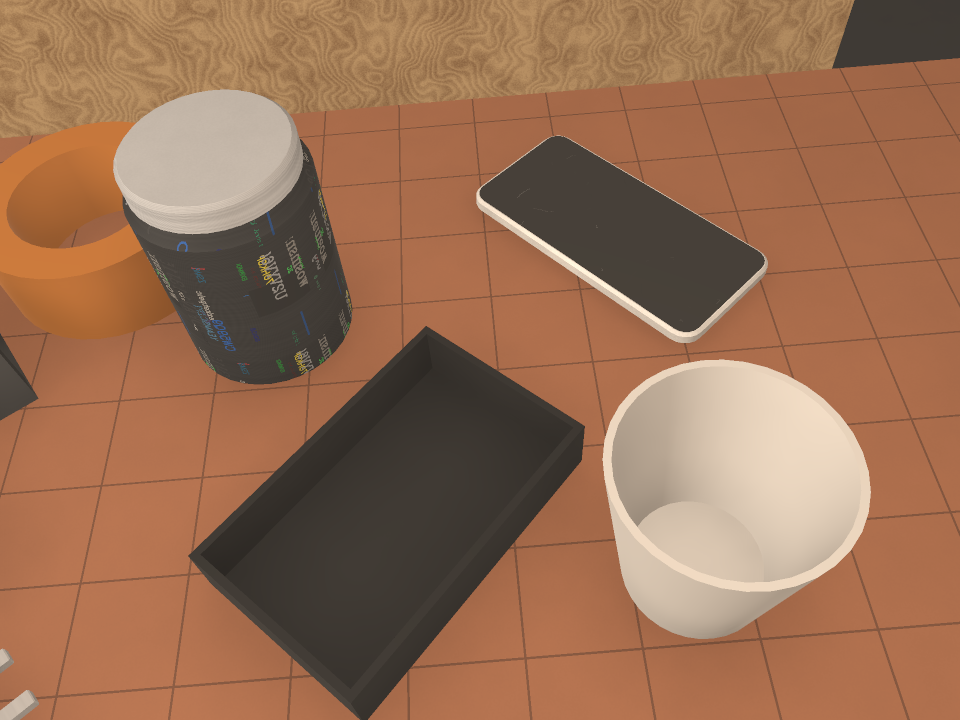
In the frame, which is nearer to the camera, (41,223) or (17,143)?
(41,223)

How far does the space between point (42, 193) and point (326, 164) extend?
0.157m

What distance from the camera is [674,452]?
0.348 m

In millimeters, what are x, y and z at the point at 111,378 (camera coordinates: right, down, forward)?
(-186, 9, 434)

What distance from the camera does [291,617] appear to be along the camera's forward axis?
0.354 meters

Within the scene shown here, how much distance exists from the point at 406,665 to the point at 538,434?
11.8 centimetres

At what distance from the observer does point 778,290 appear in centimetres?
44.6

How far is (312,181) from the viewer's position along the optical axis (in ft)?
1.192

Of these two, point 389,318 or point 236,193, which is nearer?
point 236,193

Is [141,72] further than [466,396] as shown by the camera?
Yes

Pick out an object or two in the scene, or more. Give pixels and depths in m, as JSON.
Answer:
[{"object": "jar", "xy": [237, 233], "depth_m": 0.343}]

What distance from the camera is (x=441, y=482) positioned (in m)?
0.387

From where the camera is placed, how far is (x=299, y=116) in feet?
1.796

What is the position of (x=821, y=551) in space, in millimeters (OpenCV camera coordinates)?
(117, 66, 295)

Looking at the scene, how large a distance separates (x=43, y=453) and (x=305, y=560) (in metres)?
0.146

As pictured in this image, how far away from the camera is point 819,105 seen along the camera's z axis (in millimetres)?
528

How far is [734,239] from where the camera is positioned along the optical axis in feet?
1.498

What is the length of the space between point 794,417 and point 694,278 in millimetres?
142
